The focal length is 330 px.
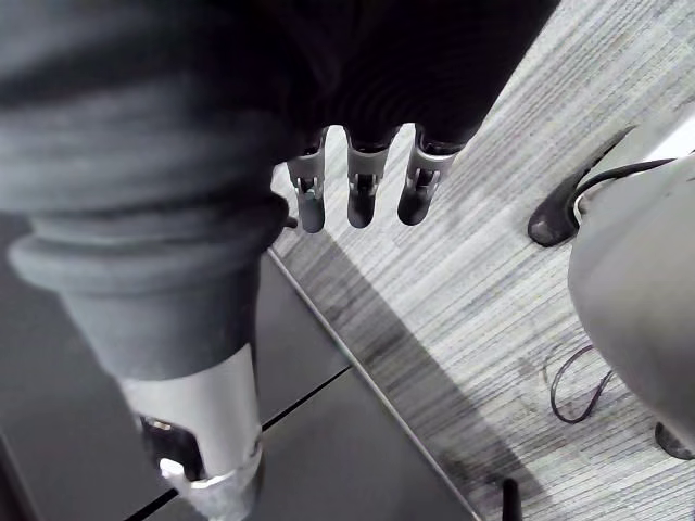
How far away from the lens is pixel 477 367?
22.85 inches

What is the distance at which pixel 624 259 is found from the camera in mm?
197

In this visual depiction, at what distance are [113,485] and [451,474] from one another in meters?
0.594

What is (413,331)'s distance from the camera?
629 millimetres

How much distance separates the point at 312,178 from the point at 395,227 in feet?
1.588

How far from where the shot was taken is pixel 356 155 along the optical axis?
141 mm

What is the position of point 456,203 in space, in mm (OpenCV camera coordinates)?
(206, -120, 562)

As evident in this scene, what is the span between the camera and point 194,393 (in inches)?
2.65

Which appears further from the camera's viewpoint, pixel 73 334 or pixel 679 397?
pixel 73 334

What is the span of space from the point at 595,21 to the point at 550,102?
11.4cm

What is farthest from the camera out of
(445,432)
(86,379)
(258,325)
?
(445,432)

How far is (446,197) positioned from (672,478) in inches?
21.41

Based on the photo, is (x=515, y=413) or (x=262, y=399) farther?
(x=515, y=413)

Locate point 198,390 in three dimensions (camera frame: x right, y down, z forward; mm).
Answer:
(-28, 24, 67)

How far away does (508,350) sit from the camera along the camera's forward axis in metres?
0.554

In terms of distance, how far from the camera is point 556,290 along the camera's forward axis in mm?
511

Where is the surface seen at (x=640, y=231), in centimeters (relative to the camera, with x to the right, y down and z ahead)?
(18.9, -2.6, 20.2)

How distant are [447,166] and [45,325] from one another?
1.090 ft

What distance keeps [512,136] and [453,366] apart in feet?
1.314

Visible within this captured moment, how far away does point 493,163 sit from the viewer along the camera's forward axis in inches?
20.81

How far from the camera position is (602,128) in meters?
0.454

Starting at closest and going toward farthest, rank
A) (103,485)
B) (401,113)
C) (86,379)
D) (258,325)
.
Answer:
(401,113), (103,485), (86,379), (258,325)

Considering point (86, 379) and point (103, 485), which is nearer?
point (103, 485)
